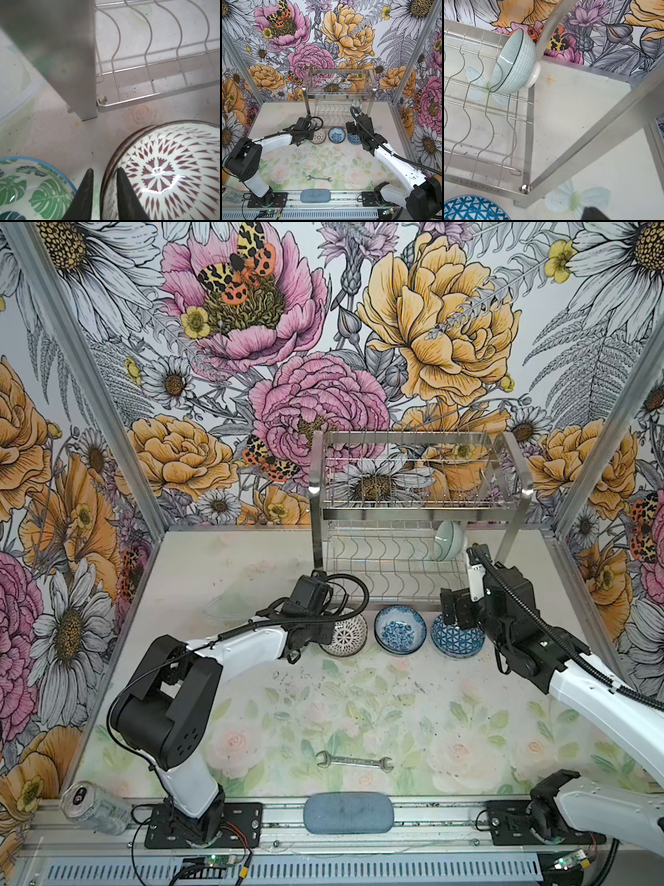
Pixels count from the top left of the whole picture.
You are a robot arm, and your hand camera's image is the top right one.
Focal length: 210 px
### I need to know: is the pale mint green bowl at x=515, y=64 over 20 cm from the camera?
Yes

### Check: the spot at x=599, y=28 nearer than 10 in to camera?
No

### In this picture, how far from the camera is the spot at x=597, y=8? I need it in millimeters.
488 mm

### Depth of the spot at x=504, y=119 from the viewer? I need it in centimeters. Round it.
39 cm

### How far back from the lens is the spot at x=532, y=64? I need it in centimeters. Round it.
34 cm

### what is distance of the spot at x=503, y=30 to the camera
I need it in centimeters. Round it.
50 cm

